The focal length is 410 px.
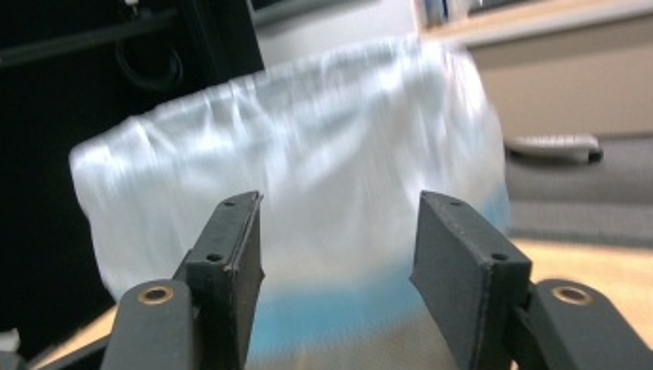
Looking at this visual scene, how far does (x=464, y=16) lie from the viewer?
1.589 meters

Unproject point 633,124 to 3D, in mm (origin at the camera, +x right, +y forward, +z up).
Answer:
(915, 1281, 181)

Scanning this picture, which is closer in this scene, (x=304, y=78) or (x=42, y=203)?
(x=304, y=78)

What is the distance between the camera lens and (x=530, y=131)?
1.446 m

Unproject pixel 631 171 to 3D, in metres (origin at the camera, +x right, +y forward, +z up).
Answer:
(1.195, 1.678, 0.051)

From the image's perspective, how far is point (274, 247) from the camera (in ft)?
0.549

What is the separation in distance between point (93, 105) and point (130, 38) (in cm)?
28.4

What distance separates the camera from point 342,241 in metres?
0.167

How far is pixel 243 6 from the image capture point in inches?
64.34

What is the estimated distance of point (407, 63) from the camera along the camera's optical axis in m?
0.194

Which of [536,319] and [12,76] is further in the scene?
[12,76]

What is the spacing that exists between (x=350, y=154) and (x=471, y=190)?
0.064 meters

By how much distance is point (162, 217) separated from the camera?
177 millimetres

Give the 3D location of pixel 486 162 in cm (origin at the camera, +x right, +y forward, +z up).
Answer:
(7.7, 20.4, 1.1)

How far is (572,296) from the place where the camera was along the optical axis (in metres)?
0.069

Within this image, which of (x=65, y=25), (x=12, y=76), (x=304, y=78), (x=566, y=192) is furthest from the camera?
(x=566, y=192)

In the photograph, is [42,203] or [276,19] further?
[276,19]

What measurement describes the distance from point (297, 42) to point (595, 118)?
111.4cm

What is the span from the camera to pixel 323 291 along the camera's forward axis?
0.173m

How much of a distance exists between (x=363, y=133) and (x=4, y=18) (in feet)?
4.736

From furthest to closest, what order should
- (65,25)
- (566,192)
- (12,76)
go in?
(566,192) → (65,25) → (12,76)

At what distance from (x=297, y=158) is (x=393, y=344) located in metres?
0.156

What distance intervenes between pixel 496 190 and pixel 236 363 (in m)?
0.167
